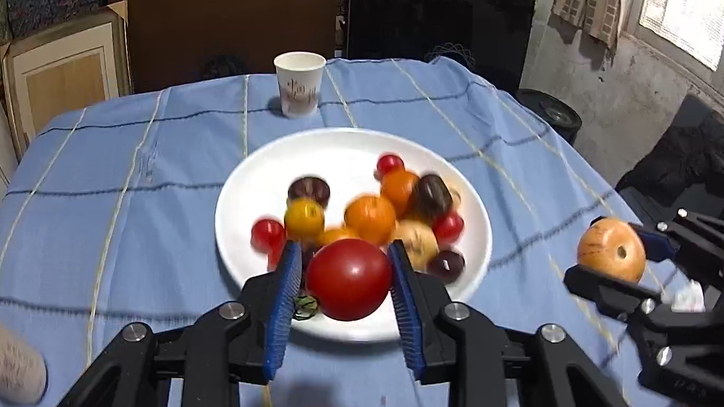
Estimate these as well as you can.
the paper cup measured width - 61 millimeters
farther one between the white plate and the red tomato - the white plate
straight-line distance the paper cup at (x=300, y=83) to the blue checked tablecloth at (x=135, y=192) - 255 millimeters
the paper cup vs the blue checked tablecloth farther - the paper cup
